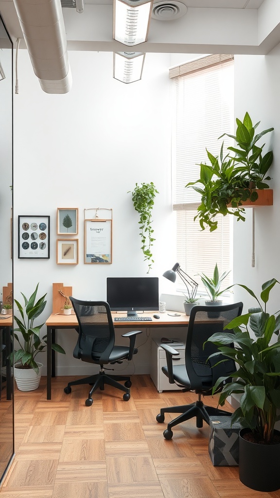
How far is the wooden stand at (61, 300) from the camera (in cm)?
461.7
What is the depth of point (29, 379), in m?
4.203
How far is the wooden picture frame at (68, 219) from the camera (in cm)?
464.8
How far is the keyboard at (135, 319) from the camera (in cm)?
420.7
